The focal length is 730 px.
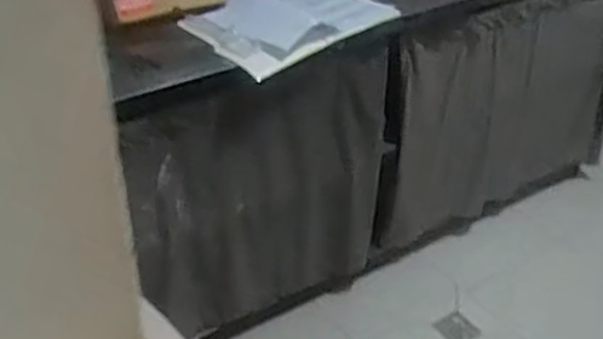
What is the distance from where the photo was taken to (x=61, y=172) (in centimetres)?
43.2

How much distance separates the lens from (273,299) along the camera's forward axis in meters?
1.852

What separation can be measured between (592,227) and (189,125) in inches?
56.74

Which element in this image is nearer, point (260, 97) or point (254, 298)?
point (260, 97)

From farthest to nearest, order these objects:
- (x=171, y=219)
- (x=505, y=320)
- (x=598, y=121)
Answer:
(x=598, y=121) > (x=505, y=320) > (x=171, y=219)

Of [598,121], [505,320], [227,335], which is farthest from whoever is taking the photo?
[598,121]

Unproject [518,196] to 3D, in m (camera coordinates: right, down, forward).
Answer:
(0.688, 0.087, 2.377)

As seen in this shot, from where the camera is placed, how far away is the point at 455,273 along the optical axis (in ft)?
6.931

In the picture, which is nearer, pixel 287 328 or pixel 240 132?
pixel 240 132

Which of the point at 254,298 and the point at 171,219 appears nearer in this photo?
the point at 171,219

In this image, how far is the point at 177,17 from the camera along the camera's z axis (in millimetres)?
1546

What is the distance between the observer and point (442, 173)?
203.9cm

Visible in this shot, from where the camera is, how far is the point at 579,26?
81.91 inches

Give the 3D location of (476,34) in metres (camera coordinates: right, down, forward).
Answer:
(0.432, -0.335, 1.849)

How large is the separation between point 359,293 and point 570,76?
0.875 metres

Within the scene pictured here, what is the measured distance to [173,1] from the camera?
1521mm

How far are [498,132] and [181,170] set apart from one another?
1000 mm

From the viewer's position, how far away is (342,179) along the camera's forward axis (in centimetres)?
182.9

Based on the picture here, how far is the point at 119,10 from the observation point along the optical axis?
1460 mm

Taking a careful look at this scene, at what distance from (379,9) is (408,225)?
672mm

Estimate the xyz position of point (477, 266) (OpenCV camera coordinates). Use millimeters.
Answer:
(502, 279, 2130)

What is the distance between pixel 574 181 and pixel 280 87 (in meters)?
1.341

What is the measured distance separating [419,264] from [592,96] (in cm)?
74.8
